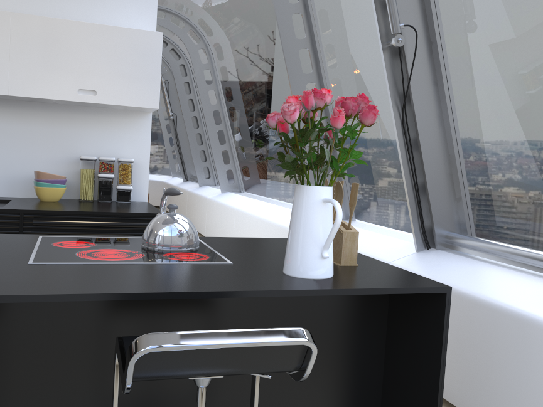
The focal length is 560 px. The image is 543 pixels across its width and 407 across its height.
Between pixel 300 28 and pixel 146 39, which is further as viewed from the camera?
pixel 300 28

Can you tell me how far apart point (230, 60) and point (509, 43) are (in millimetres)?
4895

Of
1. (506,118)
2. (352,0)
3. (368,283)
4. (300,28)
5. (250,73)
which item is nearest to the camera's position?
(368,283)

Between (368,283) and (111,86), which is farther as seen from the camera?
(111,86)

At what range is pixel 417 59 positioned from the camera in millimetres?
3264

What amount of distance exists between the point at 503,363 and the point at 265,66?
170 inches

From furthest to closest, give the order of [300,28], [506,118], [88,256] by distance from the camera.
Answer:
[300,28] > [506,118] > [88,256]

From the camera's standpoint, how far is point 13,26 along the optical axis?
11.3 ft

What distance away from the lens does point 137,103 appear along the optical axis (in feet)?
12.2

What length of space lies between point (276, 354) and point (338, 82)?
3.65m

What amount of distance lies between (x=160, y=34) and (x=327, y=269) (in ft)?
8.45

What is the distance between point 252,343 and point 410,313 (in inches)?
36.8

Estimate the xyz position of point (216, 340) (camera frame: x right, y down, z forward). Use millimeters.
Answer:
(-110, 274, 1121)

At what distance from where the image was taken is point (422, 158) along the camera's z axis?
334 centimetres

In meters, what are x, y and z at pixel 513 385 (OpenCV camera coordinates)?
(1.05, 0.79, 2.42)

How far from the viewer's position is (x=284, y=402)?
1939 millimetres

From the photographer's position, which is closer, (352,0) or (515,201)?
(515,201)

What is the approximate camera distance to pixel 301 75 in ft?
15.6

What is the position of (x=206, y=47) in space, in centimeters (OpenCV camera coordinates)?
(-93, -223, 794)

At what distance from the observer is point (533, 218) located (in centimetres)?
291

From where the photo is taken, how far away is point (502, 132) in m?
2.96

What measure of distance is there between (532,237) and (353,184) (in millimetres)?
1448

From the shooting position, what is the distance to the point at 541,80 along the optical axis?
2637 millimetres
